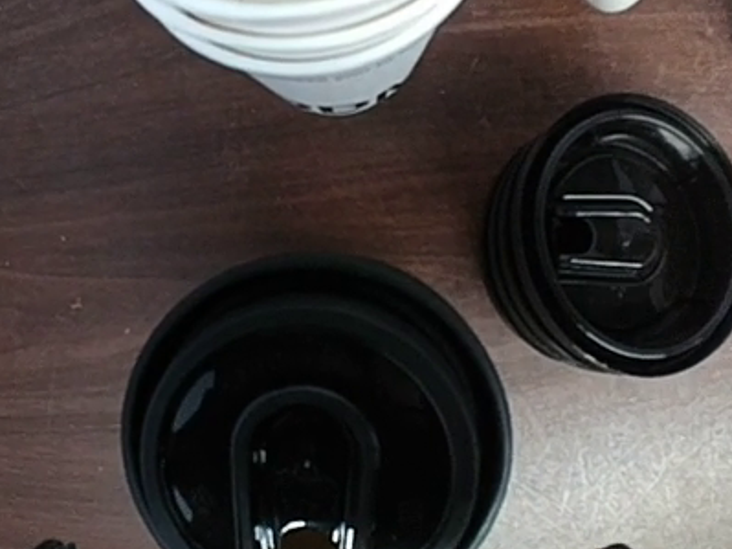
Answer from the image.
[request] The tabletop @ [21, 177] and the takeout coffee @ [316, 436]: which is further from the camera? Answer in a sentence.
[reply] That would be the tabletop.
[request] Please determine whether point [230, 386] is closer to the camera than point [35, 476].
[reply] yes
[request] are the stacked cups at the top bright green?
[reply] no, they're white.
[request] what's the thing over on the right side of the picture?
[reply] it's a stack of shiny black plastic cup lids.
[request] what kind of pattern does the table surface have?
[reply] it has a dark brown wood grain pattern with streaks running across it.
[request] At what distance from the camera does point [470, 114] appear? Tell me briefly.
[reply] Approximately 24 cm.
